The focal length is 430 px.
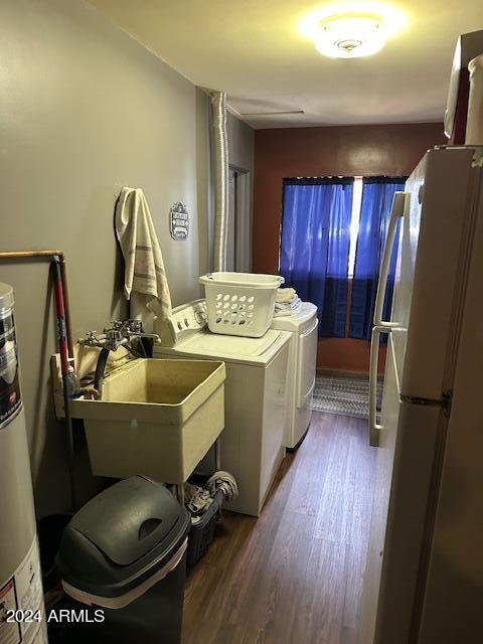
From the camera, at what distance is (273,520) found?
7.68ft

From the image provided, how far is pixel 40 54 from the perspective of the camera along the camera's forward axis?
1.54 metres

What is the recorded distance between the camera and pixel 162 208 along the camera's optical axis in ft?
8.20

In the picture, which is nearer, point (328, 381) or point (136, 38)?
point (136, 38)

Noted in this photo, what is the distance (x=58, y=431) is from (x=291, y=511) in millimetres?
1348

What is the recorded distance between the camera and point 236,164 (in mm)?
3826

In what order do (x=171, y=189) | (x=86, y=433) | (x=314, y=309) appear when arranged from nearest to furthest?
1. (x=86, y=433)
2. (x=171, y=189)
3. (x=314, y=309)

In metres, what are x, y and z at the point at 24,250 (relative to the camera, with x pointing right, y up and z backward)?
(-0.77, 0.26, -1.54)

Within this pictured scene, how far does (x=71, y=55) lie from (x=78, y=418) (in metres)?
1.43

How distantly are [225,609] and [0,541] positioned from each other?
132cm

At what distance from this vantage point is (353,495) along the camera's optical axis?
2.58 metres

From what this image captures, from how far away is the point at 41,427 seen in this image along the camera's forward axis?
171 centimetres

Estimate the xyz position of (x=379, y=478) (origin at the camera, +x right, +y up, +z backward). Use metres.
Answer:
(0.46, -0.52, -1.43)

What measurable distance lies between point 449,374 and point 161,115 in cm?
220

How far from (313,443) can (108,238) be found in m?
2.09

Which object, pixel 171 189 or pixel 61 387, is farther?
pixel 171 189

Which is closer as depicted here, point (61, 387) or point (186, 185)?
point (61, 387)

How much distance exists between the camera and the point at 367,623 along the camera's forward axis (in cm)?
125

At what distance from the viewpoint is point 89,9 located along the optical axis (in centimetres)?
176

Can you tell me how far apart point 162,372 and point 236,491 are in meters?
0.73

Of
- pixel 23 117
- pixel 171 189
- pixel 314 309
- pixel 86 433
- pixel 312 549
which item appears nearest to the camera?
pixel 23 117

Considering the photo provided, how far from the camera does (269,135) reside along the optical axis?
4191 millimetres

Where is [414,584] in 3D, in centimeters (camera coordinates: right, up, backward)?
(36, -54, -90)
